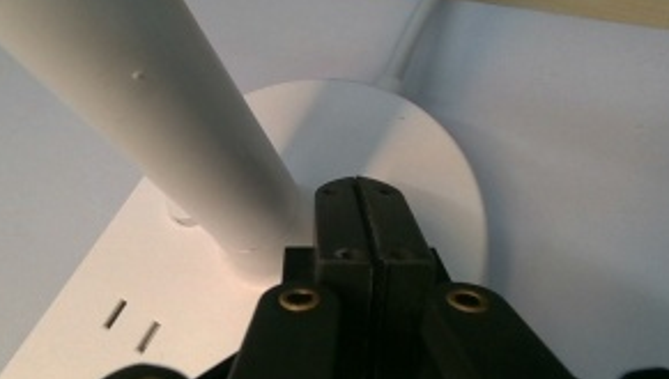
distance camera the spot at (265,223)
96 millimetres
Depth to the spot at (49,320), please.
129 millimetres
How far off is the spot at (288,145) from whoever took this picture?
136 millimetres
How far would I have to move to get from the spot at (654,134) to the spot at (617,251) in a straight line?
38 millimetres
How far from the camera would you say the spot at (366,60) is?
184 millimetres
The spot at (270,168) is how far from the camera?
95 millimetres
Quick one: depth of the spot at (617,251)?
132 millimetres
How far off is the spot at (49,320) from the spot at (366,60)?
132 millimetres
